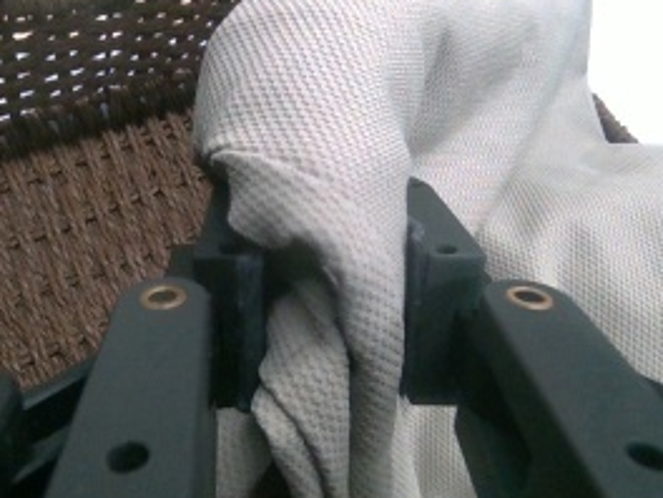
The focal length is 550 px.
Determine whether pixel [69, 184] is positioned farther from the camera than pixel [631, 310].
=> yes
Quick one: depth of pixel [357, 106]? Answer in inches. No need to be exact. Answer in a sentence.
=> The estimated depth of pixel [357, 106] from the camera is 4 inches.
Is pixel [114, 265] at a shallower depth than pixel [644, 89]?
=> yes
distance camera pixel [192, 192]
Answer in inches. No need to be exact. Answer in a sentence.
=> The z-distance from the camera to pixel [192, 192] is 10 inches.
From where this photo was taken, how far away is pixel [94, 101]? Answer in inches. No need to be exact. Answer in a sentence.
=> The camera is separated from pixel [94, 101] by 10 inches.
